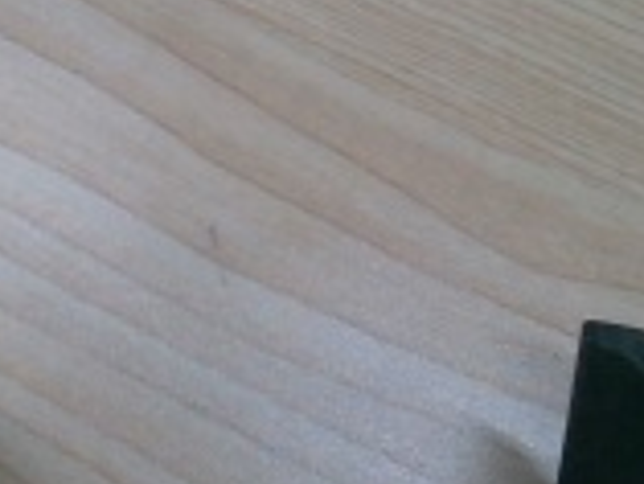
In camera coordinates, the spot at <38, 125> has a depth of 12.7 cm.
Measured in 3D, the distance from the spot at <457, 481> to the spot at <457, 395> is 1.1 cm.
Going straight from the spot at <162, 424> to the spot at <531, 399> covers 4.5 cm.
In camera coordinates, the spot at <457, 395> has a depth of 11.3 cm.
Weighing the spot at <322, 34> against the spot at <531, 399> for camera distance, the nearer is the spot at <531, 399>.
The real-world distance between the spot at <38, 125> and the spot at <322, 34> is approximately 4.8 cm.
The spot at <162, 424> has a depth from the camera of 10.5 cm.
